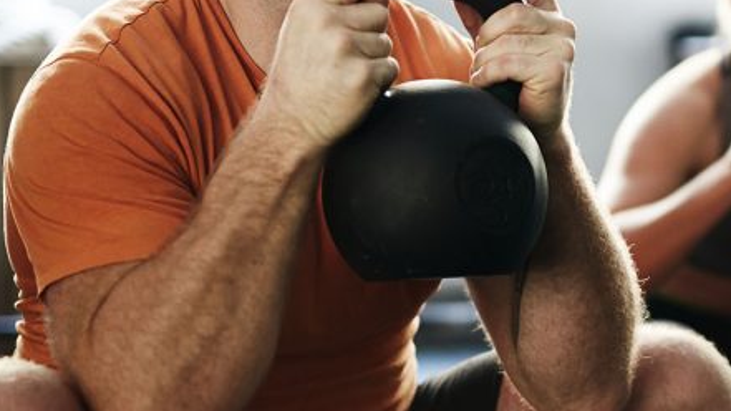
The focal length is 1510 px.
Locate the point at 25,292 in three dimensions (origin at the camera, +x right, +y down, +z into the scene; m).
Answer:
(-0.32, 0.08, 1.51)

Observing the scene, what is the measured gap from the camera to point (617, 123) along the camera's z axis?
4.49 meters

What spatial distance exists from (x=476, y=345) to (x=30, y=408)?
9.38 feet

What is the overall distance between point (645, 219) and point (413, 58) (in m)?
0.48

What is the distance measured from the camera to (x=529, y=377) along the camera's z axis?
4.76 feet

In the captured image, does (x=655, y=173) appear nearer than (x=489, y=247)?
No

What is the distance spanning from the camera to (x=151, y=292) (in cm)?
126

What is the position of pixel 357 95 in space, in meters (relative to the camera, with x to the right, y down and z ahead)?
(-0.01, -0.09, 1.17)

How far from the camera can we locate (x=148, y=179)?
134 cm

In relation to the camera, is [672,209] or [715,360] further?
[672,209]

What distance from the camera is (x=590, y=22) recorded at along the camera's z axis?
14.7 feet

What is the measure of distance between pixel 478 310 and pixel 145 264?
38cm

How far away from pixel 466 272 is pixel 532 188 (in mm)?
84

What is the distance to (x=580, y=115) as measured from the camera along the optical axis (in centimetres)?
448

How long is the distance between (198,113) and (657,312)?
868 millimetres

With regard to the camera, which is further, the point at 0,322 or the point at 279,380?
the point at 0,322

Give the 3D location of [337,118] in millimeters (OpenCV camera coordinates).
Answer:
(-21, -68, 1180)

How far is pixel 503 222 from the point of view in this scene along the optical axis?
45.1 inches

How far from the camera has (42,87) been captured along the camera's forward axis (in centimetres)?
137

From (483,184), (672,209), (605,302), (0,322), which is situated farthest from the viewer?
(0,322)

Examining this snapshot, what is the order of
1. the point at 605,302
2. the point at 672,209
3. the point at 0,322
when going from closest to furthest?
1. the point at 605,302
2. the point at 672,209
3. the point at 0,322

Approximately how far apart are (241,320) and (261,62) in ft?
1.14

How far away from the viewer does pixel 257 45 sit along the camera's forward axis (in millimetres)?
1513
